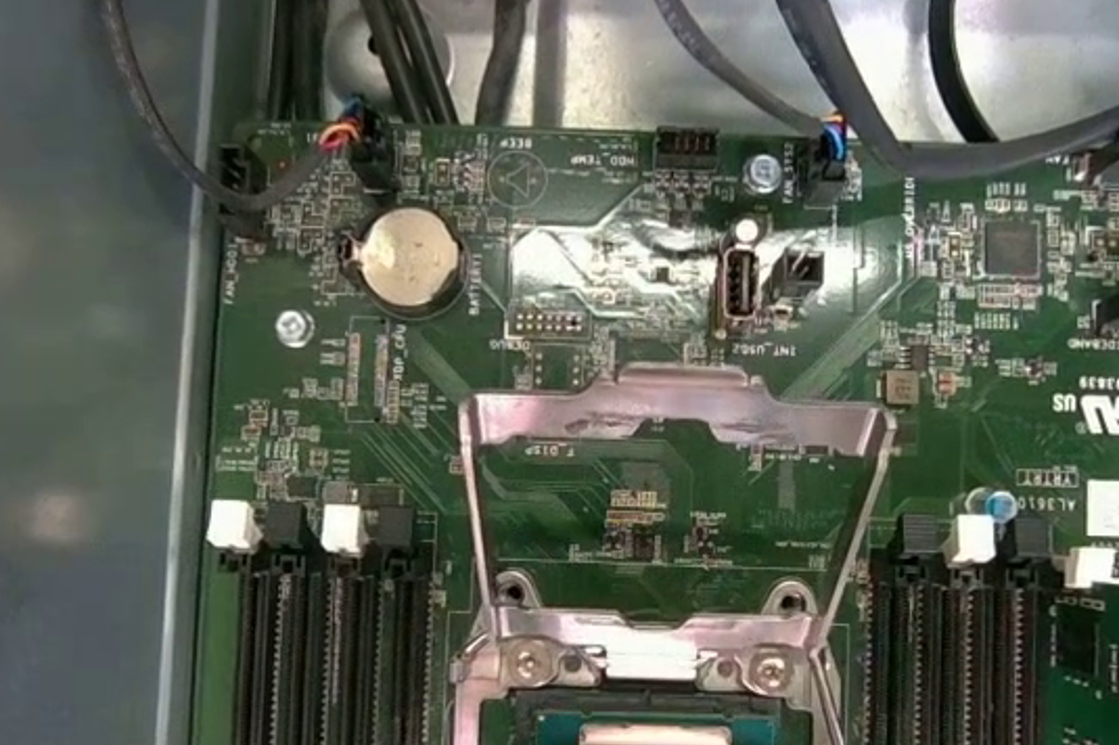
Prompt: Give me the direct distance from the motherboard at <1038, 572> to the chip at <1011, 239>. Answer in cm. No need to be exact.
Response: 7 cm

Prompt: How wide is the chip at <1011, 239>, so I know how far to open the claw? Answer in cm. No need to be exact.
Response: 1 cm

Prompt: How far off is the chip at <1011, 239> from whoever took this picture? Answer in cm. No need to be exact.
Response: 17 cm

